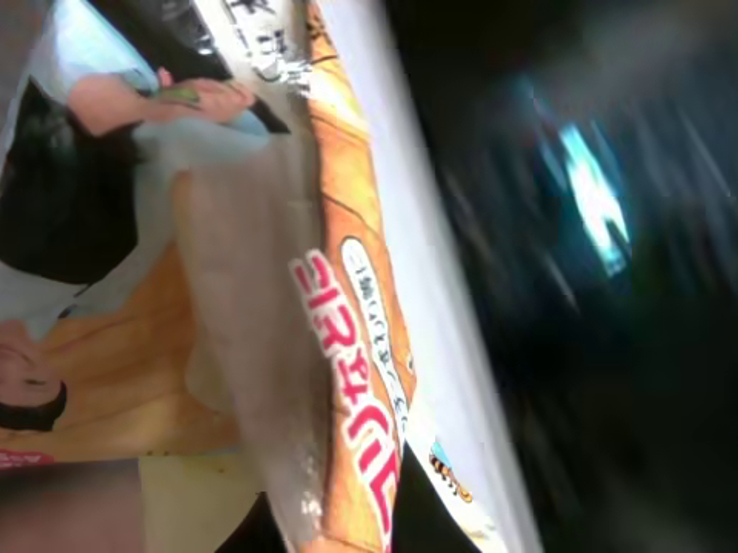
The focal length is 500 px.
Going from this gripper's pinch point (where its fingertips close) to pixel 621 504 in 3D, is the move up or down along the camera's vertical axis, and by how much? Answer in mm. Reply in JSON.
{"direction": "down", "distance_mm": 266}

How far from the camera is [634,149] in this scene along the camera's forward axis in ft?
2.196

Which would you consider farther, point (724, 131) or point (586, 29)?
point (586, 29)

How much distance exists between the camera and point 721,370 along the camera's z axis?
635 millimetres

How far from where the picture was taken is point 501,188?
0.721 m

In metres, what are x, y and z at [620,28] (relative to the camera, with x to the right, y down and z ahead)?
(0.331, -0.328, 0.674)

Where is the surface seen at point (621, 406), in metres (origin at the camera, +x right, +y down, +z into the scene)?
(0.331, 0.171, 0.671)

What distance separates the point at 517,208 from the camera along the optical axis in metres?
0.715

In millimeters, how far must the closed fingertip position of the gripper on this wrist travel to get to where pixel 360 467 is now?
26

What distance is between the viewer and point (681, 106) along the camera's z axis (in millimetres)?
652

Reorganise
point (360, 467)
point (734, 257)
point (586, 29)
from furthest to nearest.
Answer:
1. point (586, 29)
2. point (734, 257)
3. point (360, 467)

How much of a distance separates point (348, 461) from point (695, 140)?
29.00 inches

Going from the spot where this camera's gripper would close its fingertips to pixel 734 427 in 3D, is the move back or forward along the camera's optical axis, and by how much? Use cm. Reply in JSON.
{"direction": "forward", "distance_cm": 53.5}

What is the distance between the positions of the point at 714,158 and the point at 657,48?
160 millimetres

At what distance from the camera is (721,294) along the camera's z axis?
0.638 metres

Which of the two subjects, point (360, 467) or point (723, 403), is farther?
point (723, 403)

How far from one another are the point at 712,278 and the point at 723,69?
0.850 feet

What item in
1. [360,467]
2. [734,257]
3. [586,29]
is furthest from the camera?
[586,29]

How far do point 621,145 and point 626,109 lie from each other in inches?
1.83

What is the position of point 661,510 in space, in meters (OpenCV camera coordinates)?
(0.373, 0.300, 0.653)

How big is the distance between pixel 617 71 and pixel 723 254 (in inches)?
10.64

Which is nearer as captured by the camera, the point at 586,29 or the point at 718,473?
the point at 718,473

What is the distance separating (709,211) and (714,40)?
213 mm

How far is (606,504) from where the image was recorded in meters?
0.674

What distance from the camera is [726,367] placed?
634 millimetres

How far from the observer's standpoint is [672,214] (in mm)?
655

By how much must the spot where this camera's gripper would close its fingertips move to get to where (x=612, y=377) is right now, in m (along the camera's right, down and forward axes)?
(0.327, 0.099, 0.580)
